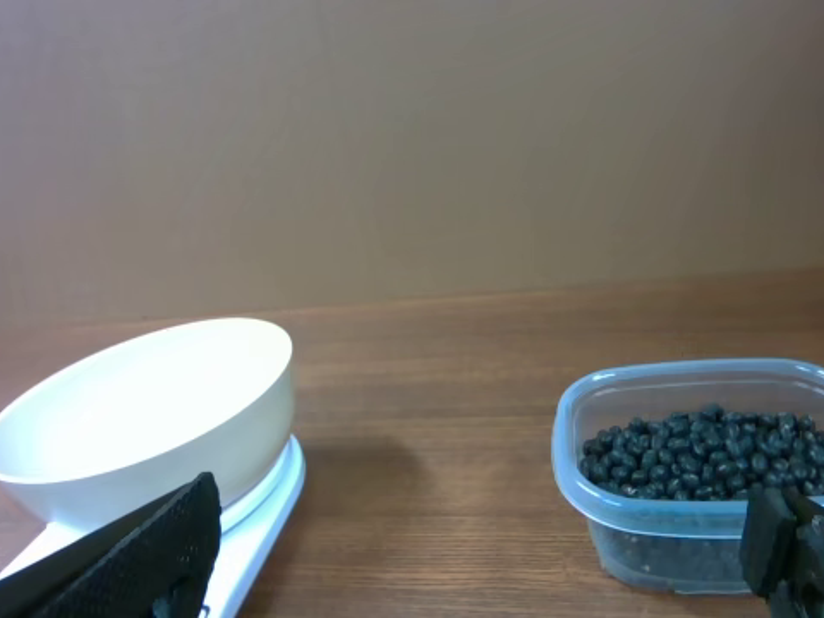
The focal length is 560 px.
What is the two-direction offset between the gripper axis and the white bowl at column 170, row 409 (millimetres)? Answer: Left: 231mm, then down: 159mm.
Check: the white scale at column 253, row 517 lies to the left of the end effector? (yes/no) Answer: Yes.
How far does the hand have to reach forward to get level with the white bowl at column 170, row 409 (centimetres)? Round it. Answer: Approx. 26cm.
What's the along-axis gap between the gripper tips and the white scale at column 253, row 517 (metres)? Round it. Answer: Approx. 0.18m.
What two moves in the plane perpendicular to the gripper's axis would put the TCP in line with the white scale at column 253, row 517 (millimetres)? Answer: Left: 143mm, then down: 180mm.
